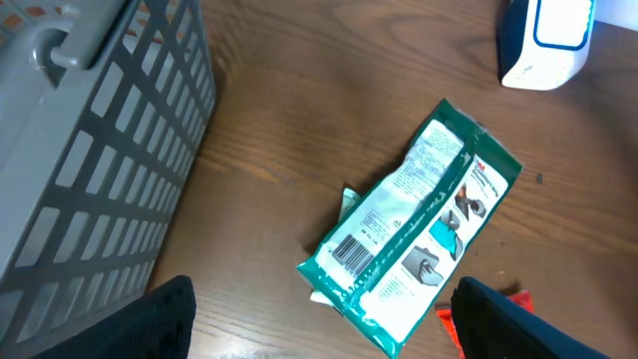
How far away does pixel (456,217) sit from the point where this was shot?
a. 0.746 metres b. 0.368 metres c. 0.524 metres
b. 0.368 metres
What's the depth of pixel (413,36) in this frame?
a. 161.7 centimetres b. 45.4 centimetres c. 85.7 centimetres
b. 45.4 centimetres
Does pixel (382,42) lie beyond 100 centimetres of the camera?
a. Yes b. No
b. No
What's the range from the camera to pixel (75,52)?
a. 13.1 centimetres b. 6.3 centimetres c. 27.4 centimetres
a. 13.1 centimetres
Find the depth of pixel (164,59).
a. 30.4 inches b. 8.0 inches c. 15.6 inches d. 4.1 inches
b. 8.0 inches
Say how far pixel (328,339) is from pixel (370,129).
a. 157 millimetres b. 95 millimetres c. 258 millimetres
c. 258 millimetres
